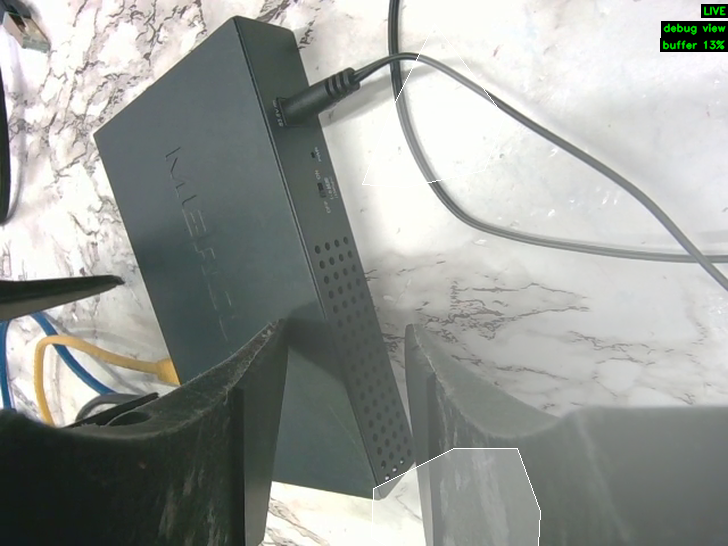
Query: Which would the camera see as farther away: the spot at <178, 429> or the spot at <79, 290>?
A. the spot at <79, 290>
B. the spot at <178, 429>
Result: A
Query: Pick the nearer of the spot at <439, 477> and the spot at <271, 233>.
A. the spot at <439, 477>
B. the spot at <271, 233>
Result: A
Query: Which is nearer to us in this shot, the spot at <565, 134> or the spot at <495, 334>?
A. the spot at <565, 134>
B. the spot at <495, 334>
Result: A
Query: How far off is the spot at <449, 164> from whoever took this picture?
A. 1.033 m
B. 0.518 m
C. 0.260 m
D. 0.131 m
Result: D
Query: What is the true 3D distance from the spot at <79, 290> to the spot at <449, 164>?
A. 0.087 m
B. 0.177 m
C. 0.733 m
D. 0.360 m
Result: B
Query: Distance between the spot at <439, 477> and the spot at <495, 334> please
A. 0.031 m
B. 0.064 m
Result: B
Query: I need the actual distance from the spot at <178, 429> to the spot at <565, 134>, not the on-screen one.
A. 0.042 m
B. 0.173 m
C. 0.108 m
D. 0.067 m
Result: C
